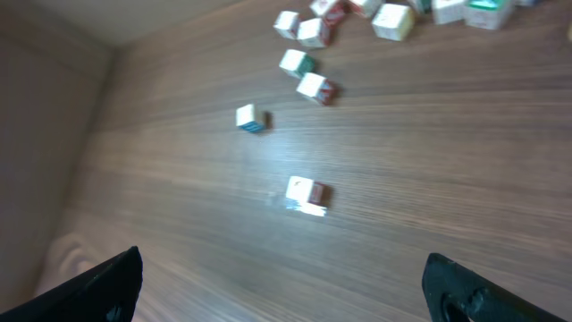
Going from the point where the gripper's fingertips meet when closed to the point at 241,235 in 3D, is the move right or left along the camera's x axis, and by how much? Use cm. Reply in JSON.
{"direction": "left", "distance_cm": 6.1}

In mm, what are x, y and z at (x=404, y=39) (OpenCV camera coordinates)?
(152, -151, 362)

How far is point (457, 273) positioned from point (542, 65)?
1.010ft

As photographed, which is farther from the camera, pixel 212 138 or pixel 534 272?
pixel 212 138

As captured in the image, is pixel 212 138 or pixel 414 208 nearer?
pixel 414 208

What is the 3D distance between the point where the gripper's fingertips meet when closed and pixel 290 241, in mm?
293

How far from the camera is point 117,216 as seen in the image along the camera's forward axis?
2.086 feet

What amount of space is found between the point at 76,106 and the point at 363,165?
34.42 inches

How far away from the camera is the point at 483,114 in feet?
0.960

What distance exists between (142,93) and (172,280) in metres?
0.464

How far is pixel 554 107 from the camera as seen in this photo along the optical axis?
26.2 centimetres

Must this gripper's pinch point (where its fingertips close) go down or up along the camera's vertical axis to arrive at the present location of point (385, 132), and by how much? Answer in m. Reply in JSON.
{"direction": "up", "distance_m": 0.068}

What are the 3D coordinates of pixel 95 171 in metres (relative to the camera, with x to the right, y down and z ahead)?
(-0.493, 0.028, 0.754)

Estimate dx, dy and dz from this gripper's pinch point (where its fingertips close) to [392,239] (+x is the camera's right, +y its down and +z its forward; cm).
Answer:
(11.8, 5.0, 21.6)

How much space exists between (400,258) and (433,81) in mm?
200

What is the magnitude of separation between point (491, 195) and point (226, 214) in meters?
0.343

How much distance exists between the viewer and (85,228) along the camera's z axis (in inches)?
27.79

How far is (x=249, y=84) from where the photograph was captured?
50.3cm

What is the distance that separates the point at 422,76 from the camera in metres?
0.338

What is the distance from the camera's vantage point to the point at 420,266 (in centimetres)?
28.9

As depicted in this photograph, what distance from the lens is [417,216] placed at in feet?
0.992

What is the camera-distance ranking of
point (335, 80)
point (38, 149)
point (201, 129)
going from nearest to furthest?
point (335, 80) → point (201, 129) → point (38, 149)

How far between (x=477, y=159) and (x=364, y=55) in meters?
0.193

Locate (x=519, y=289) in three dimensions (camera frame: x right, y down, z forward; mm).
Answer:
(201, 110, 244)

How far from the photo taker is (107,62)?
899 mm

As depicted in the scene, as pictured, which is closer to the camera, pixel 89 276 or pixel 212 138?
pixel 89 276

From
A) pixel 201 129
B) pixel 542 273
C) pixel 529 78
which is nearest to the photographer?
pixel 542 273
